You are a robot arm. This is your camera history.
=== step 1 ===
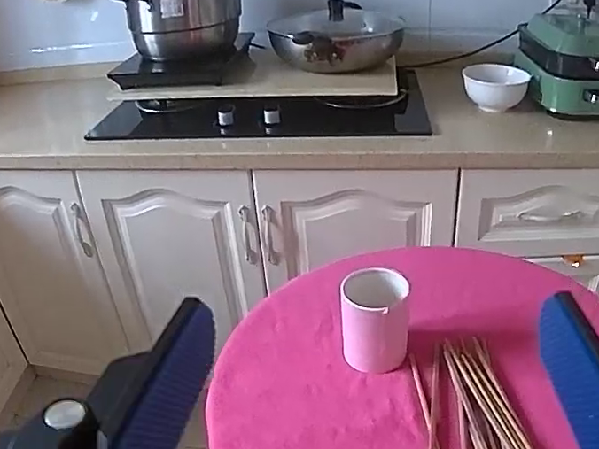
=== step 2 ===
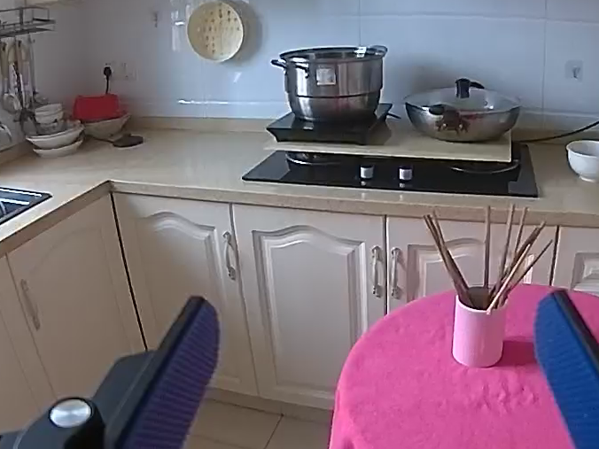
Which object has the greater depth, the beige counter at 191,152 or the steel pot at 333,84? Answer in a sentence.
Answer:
Checking the beige counter at 191,152 against the steel pot at 333,84, the farther from the camera turns out to be the beige counter.
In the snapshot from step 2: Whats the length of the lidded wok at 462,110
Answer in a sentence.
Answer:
Taking its longest dimension, the lidded wok at 462,110 measures about 0.297 meters.
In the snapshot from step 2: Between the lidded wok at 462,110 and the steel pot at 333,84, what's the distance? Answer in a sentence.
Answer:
Going straight from the lidded wok at 462,110 to the steel pot at 333,84 covers 0.341 meters.
